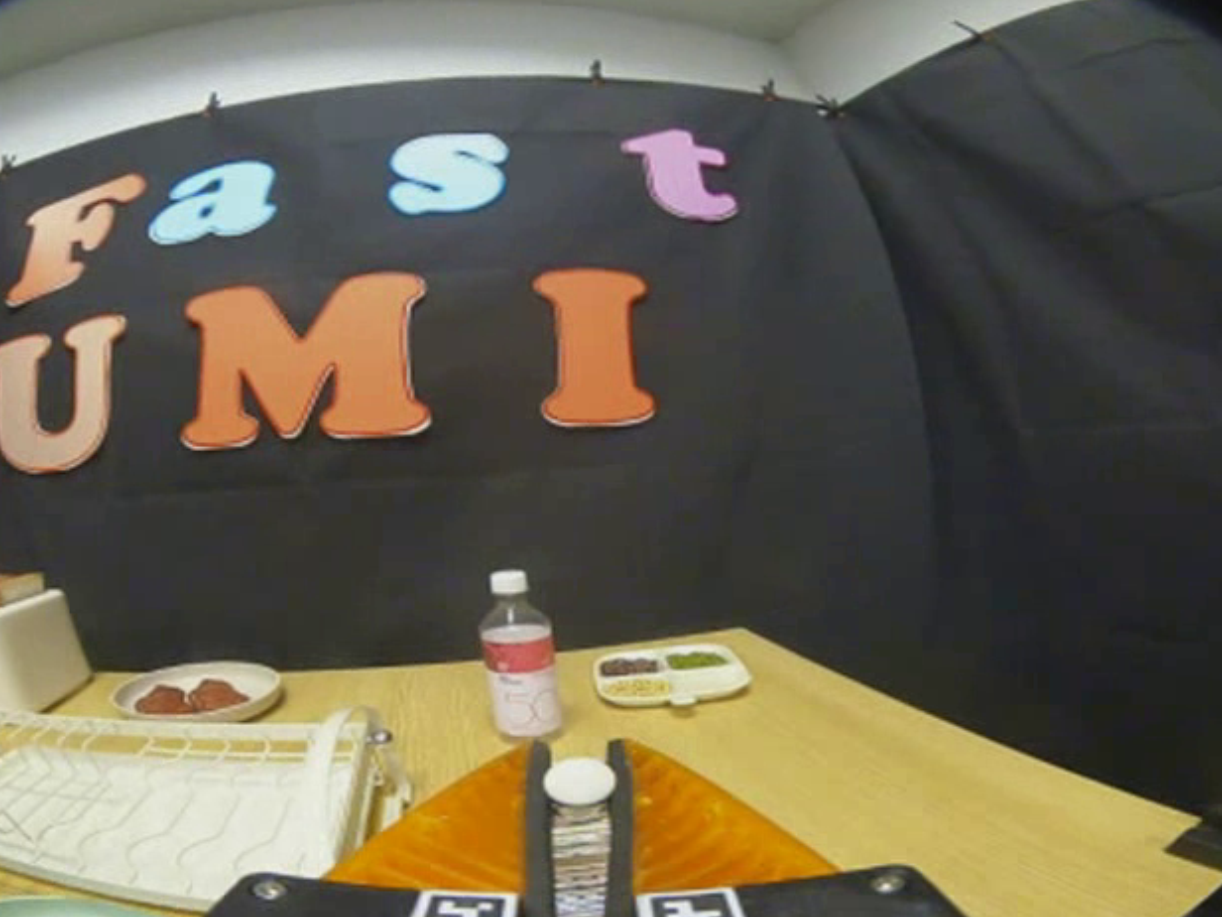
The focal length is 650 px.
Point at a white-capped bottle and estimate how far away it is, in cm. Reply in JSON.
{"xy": [518, 654], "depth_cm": 52.4}
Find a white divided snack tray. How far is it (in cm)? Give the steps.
Pixel: (677, 683)
Edges: (592, 674), (748, 674)
Size in the image = 748 - 592 = 156 px
Physical size ~ 16.4 cm
Depth = focal length * physical size / size in the image = 650 * 16.4 / 156 = 68.3 cm
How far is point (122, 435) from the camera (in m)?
0.747
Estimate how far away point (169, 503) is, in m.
0.763
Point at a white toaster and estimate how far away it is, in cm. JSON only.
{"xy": [8, 650], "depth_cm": 50.0}
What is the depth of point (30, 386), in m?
0.720
